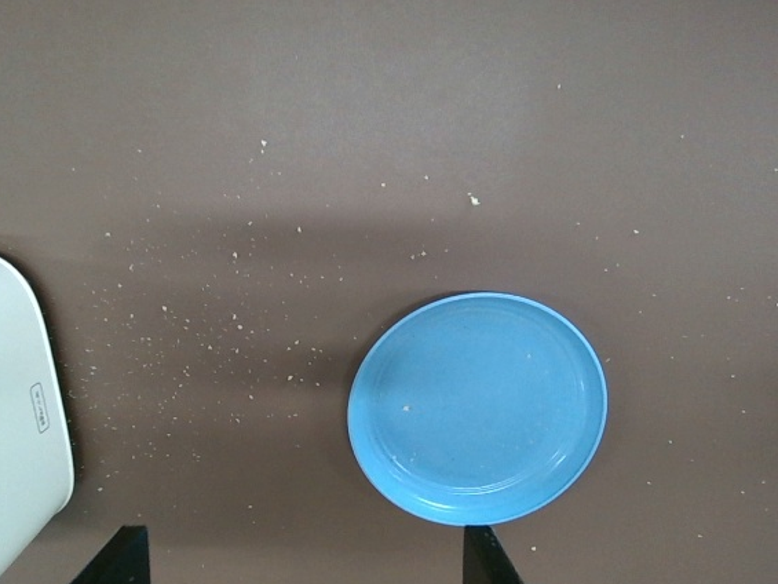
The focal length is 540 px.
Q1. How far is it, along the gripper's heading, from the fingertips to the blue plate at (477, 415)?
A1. Roughly 26 cm.

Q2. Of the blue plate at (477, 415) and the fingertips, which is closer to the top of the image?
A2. The blue plate at (477, 415).

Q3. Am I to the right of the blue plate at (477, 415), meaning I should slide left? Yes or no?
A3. No

